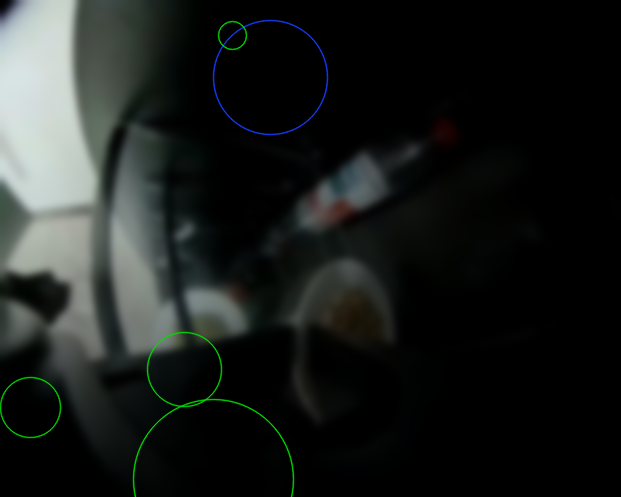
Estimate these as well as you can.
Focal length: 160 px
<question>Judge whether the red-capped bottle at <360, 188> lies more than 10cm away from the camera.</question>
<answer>yes</answer>
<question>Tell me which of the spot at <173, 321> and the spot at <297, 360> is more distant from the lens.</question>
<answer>the spot at <173, 321></answer>
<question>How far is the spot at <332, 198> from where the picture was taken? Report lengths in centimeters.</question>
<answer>20.4cm</answer>
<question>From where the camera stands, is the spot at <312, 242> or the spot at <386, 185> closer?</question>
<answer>the spot at <386, 185></answer>
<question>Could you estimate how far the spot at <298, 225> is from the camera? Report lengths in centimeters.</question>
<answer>26.7cm</answer>
